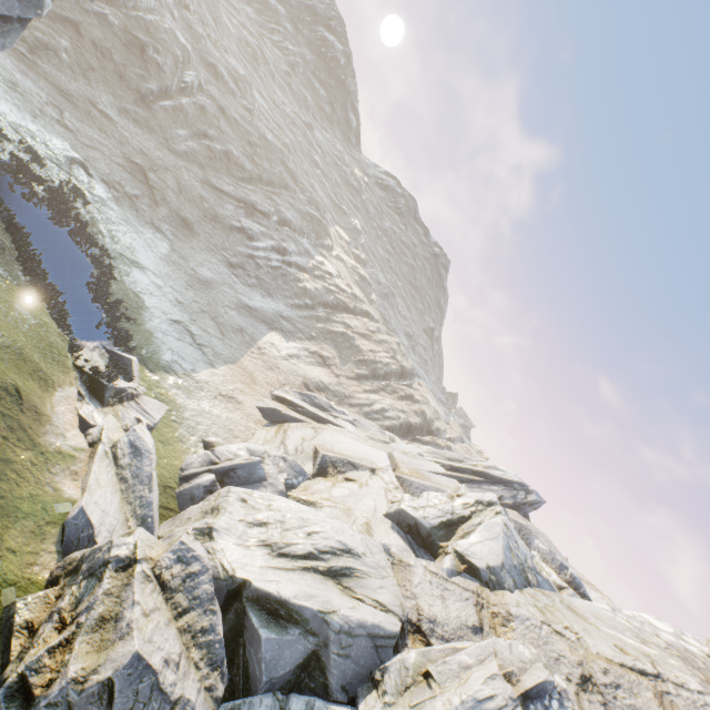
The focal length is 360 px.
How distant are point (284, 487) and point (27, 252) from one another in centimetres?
1219

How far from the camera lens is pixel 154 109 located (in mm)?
28344

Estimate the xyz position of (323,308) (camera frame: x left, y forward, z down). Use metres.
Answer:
(3.38, 37.94, -4.92)

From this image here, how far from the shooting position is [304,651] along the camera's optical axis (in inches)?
292

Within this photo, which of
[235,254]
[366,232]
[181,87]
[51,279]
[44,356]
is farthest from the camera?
[366,232]

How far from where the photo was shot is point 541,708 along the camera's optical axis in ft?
23.3

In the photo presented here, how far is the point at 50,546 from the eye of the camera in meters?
6.95

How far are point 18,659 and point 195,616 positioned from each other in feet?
7.89

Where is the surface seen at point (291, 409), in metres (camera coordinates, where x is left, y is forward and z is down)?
(4.04, 22.48, 3.48)

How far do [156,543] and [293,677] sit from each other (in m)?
3.97

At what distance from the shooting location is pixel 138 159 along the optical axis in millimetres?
24109

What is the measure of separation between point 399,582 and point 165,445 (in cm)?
914

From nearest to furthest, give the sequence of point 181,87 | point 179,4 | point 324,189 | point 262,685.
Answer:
1. point 262,685
2. point 181,87
3. point 179,4
4. point 324,189

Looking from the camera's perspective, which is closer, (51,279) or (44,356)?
(44,356)

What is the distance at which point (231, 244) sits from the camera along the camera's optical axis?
29750 millimetres

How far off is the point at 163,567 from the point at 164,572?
0.09 meters

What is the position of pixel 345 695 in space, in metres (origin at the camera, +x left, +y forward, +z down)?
(0.20, 7.66, 7.34)

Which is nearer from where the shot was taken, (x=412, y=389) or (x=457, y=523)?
(x=457, y=523)

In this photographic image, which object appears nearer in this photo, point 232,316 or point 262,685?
point 262,685

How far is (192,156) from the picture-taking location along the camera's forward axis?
101 ft

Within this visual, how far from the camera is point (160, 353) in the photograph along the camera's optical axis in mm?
16156

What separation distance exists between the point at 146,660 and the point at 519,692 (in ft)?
23.2

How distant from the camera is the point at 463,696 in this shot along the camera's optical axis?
687 cm
